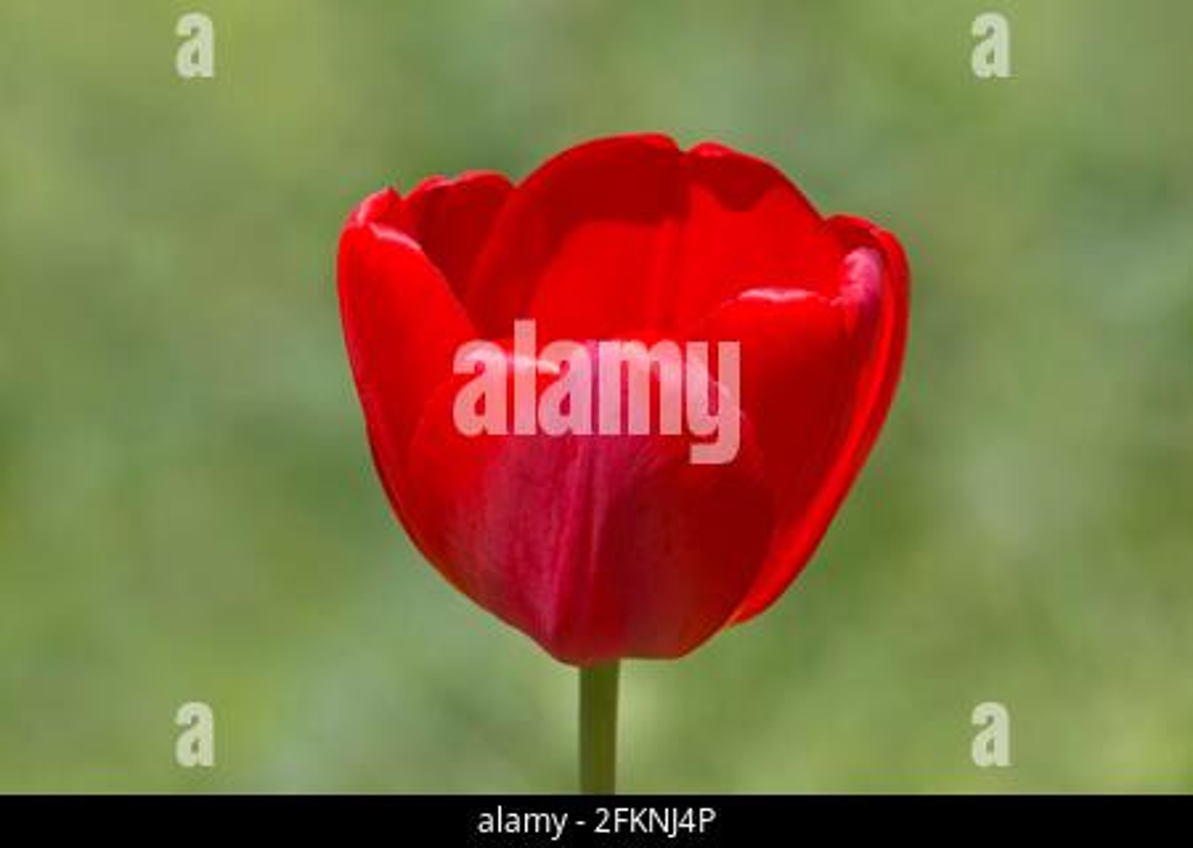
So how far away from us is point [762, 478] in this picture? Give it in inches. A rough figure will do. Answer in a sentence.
I'd say 17 in.

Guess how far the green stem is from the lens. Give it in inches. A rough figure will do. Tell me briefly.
About 17 in.

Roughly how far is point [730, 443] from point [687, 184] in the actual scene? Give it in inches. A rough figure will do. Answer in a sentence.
It comes to 3 in.

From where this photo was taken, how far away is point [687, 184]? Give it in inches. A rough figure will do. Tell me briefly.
20 in from the camera.

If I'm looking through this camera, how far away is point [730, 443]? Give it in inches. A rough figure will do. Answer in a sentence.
It's roughly 17 in from the lens.

